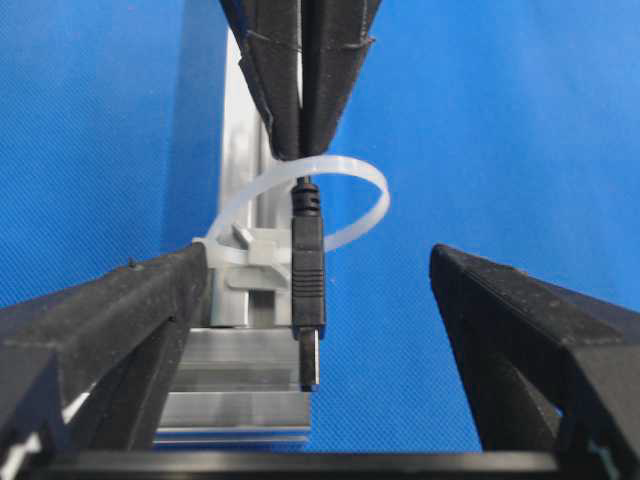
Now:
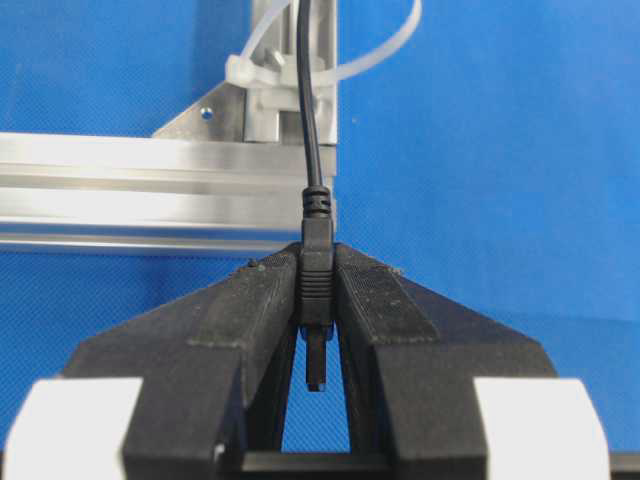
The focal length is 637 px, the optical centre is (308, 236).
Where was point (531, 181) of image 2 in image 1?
hidden
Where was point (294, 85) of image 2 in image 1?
[264, 264]
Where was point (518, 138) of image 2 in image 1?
hidden
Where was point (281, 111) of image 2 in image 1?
[250, 291]
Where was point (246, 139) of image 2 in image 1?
[212, 324]
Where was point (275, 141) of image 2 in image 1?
[244, 324]
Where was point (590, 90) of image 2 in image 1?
[581, 231]
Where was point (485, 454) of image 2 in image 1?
out of view
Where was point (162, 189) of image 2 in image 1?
hidden
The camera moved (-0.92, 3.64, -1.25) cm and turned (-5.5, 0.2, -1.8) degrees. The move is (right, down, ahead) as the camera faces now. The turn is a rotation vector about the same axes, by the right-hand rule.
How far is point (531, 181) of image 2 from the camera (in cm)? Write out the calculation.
In image 1: hidden, so can't triangulate
Estimated depth ≈ 23.4 cm
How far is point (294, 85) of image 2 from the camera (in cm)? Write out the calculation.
In image 1: (264, 264)
Lens distortion: small
With the camera's turn undone = (264, 264) rotated by (5.5, -0.2, 1.8) degrees = (262, 201)
Disparity in y = 201 - 85 = 116 px
Pixels from centre = 201 - 236 = -35 px
Depth = (focal length · move down - pixels from centre · move ahead) / disparity = (637 · 3.64 - (-35) · (-1.25)) / 116 = (2318.68 - 43.75) / 116 = 2274.93 / 116 = 19.6 cm
